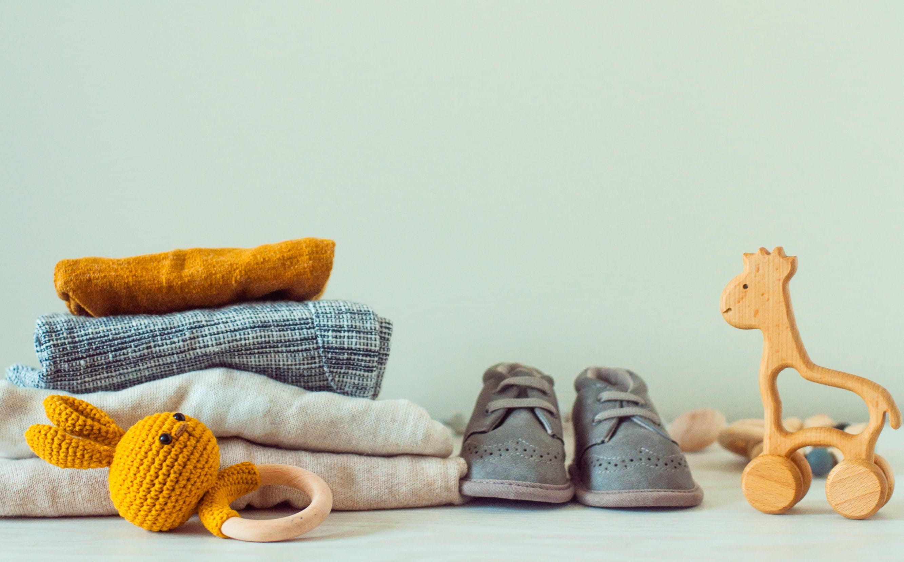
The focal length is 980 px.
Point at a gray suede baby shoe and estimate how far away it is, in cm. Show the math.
Position in the image: (626, 446)
Endpoints: (584, 370), (658, 506)
Span in pixels = √((658 - 584)² + (506 - 370)²) = 155 px
Real span ≈ 8.7 cm
Depth = focal length × real span / span in pixels = 980 × 8.7 / 155 = 55.0 cm
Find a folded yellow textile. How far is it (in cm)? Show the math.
Position in the image: (194, 278)
Endpoints: (56, 289), (330, 267)
Span in pixels = √((330 - 56)² + (289 - 267)²) = 275 px
Real span ≈ 15.7 cm
Depth = focal length × real span / span in pixels = 980 × 15.7 / 275 = 55.9 cm
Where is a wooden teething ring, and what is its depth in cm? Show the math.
Position in the image: (290, 520)
Endpoints: (231, 538), (326, 482)
Span in pixels = √((326 - 231)² + (538 - 482)²) = 110 px
Real span ≈ 5.3 cm
Depth = focal length × real span / span in pixels = 980 × 5.3 / 110 = 47.2 cm
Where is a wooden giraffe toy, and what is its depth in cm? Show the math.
Position in the image: (784, 445)
Endpoints: (746, 256), (846, 516)
Span in pixels = √((846 - 746)² + (516 - 256)²) = 279 px
Real span ≈ 14.8 cm
Depth = focal length × real span / span in pixels = 980 × 14.8 / 279 = 52.0 cm
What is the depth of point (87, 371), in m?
0.53
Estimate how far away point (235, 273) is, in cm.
56.0
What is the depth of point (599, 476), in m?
0.55
